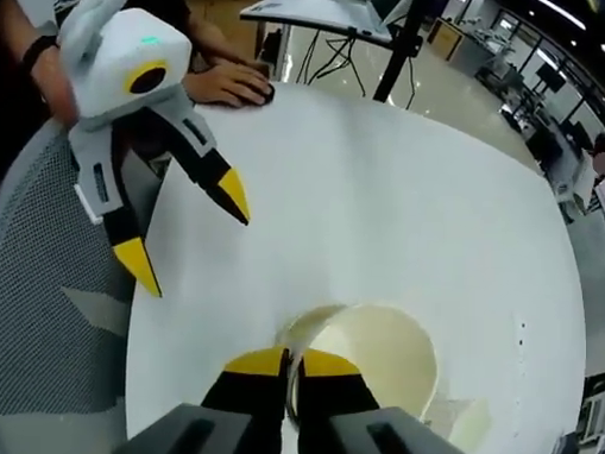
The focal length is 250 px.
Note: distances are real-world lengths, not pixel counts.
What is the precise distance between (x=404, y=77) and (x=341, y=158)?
8.158 feet

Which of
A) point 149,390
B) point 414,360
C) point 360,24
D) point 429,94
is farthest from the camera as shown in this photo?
point 429,94

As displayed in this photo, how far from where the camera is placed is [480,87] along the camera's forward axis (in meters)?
2.97

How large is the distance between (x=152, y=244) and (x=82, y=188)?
151 mm

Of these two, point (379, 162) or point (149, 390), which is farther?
point (379, 162)

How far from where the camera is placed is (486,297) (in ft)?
1.04

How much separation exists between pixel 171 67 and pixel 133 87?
0.03m

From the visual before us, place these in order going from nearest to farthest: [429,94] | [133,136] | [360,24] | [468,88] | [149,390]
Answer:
1. [133,136]
2. [149,390]
3. [360,24]
4. [429,94]
5. [468,88]

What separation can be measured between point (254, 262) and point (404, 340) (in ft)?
0.59

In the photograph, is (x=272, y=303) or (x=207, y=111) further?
(x=207, y=111)

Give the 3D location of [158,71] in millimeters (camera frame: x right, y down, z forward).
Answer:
(-79, -87, 102)

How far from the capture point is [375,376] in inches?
5.67

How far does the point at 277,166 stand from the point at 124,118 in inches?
8.83

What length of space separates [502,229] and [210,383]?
0.56 meters

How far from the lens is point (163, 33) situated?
0.291 feet

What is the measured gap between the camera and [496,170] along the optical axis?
1.623ft

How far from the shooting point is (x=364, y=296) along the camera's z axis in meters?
0.28

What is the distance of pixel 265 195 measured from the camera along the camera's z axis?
31.1 centimetres

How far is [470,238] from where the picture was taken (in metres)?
0.36

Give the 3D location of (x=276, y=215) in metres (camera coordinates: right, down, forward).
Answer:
(-0.032, -0.014, 0.302)

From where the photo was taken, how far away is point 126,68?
0.08m

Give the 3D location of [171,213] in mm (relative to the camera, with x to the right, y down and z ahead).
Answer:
(-158, -16, 273)

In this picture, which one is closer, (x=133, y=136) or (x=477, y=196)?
(x=133, y=136)
